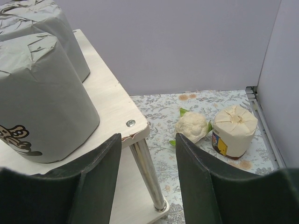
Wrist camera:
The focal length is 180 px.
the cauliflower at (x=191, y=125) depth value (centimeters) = 55.9
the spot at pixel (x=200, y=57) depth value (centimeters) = 70.3
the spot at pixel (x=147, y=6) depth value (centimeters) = 60.3
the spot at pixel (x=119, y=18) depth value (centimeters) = 63.9
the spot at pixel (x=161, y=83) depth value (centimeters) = 80.1
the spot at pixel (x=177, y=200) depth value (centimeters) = 48.6
